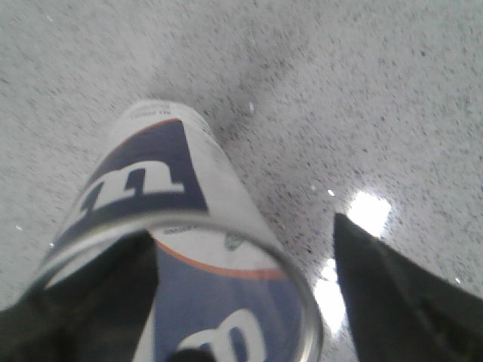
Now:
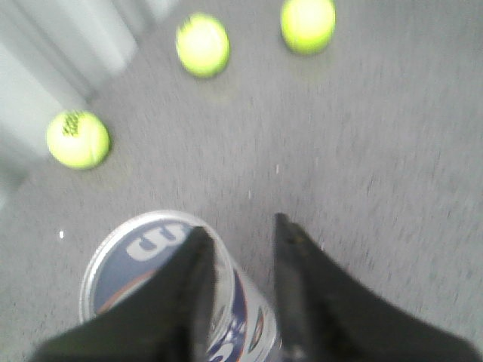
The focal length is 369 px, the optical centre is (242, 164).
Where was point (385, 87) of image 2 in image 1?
out of view
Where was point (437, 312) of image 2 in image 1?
[384, 100]
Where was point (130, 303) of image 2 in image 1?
on the gripper
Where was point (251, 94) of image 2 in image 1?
out of view
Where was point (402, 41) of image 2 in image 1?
out of view
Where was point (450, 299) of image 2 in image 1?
[401, 84]
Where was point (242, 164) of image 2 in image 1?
out of view
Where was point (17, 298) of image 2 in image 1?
out of view
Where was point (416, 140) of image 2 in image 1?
out of view
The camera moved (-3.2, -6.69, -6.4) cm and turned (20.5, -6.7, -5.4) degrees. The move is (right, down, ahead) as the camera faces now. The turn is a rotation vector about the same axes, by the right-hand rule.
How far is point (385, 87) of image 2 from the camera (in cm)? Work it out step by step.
Same point in image 1: out of view, so can't triangulate
Depth by eye: about 44.3 cm
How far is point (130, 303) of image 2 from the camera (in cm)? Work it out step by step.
Same point in image 1: it moves with the camera, so can't triangulate
Depth by eye: about 7.5 cm
